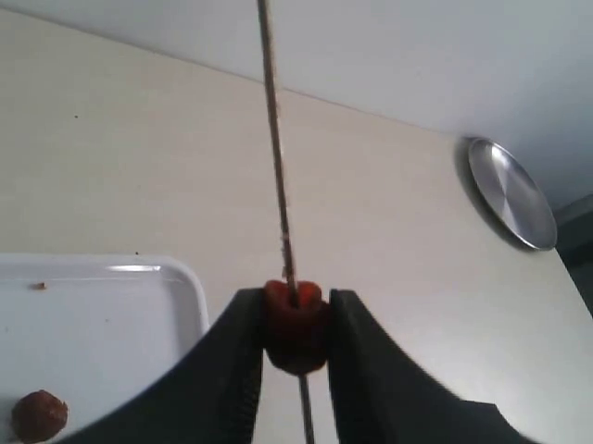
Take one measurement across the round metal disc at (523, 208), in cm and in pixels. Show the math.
Real size ≈ 20.9 cm
Edges: (471, 142), (553, 247)
Apparent size = √((553 - 471)² + (247 - 142)²) = 133 px
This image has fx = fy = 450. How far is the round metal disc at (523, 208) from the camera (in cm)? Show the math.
Depth = focal length × real size / apparent size = 450 × 20.9 / 133 = 70.7 cm
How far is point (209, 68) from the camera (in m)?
0.479
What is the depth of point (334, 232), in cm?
46.2
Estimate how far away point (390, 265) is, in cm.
48.7
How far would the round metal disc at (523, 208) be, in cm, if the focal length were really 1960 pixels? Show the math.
Depth = focal length × real size / apparent size = 1960 × 20.9 / 133 = 308.0 cm
